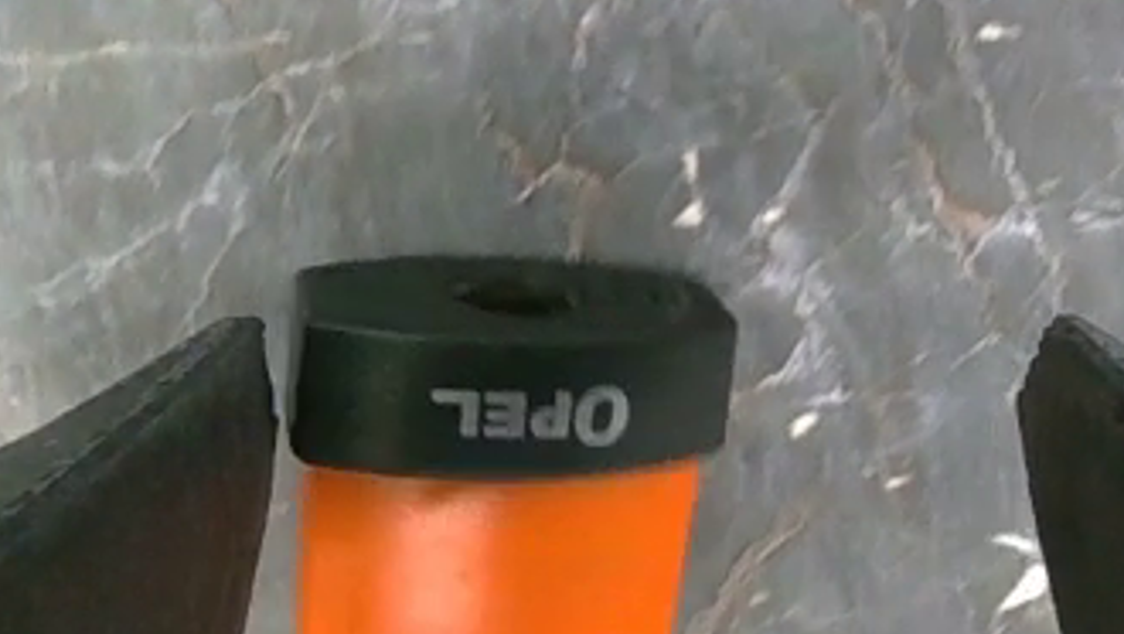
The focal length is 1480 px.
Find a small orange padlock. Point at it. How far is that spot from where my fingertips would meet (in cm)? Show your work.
Where the fingertips would meet: pixel (648, 344), depth ≈ 15.0 cm
Small orange padlock: pixel (505, 380), depth ≈ 14.0 cm
Forward = object depth − fingertip depth = 14.0 − 15.0 = -1.0 cm
Right of the fingertips ≈ -1.3 cm
Down from the fingertips ≈ 0.2 cm
Total distance = √(forward² + right² + down²) = √((-1.0)² + (-1.3)² + 0.2²) = 1.7 cm
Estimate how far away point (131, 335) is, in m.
0.159
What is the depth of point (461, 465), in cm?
14.0
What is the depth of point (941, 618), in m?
0.195
